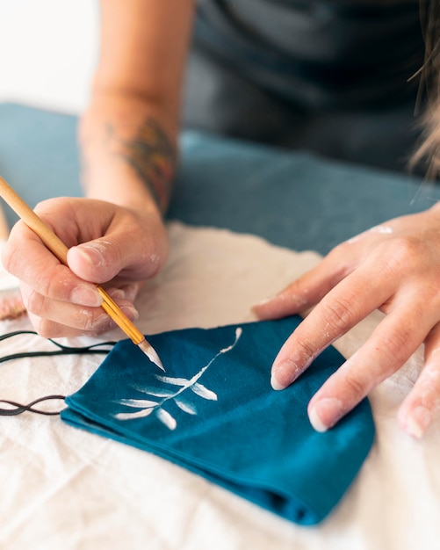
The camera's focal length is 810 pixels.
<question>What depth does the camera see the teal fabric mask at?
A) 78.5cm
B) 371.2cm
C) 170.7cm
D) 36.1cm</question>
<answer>D</answer>
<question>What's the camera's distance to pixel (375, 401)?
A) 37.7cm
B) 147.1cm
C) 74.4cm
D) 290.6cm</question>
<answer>A</answer>
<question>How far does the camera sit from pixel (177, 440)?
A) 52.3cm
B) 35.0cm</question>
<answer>B</answer>
